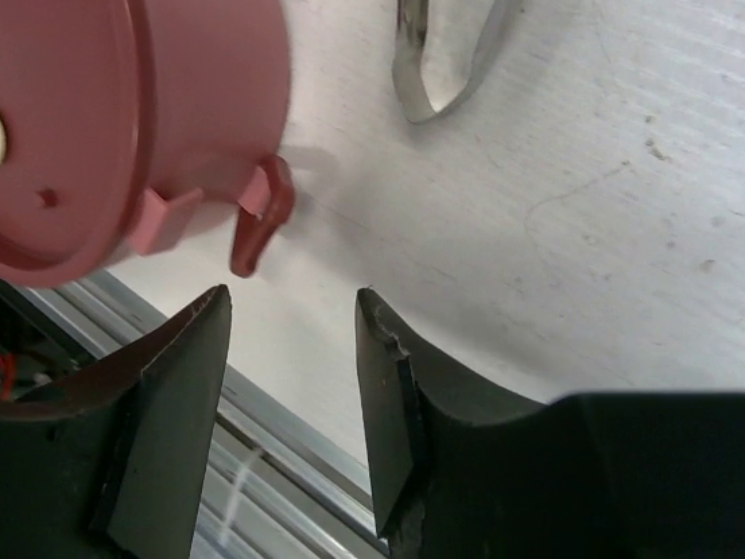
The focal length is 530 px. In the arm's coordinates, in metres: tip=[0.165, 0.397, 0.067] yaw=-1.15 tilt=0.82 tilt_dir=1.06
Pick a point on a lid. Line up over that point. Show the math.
Lid: at (19, 81)
Spot straight below the gripper: (371, 259)
Offset right in the picture ≈ -0.097 m
Offset up in the picture ≈ 0.061 m
Picture right, in the arm's axes = (cos(yaw), sin(yaw)) = (cos(-1.15), sin(-1.15)) = (0.408, -0.913)
Picture up, in the arm's axes = (-sin(yaw), cos(yaw)) = (0.913, 0.408)
Move = offset right × picture right + offset up × picture up = -0.097 × (0.408, -0.913) + 0.061 × (0.913, 0.408) = (0.016, 0.113) m
New position = tip + move = (0.165, 0.397) + (0.016, 0.113) = (0.181, 0.510) m
Distance to move = √(0.016² + 0.113²) = 0.114 m
Already lined up (within 0.02 m)? 0.114 ≥ 0.02, so no
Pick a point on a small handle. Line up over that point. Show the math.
Small handle: at (255, 229)
Spot straight below the gripper: (371, 259)
Offset right in the picture ≈ -0.027 m
Offset up in the picture ≈ 0.014 m
Picture right, in the arm's axes = (cos(yaw), sin(yaw)) = (cos(-1.15), sin(-1.15)) = (0.408, -0.913)
Picture up, in the arm's axes = (-sin(yaw), cos(yaw)) = (0.913, 0.408)
Move = offset right × picture right + offset up × picture up = -0.027 × (0.408, -0.913) + 0.014 × (0.913, 0.408) = (0.002, 0.030) m
New position = tip + move = (0.165, 0.397) + (0.002, 0.030) = (0.167, 0.427) m
Distance to move = √(0.002² + 0.030²) = 0.030 m
Already lined up (within 0.02 m)? 0.030 ≥ 0.02, so no
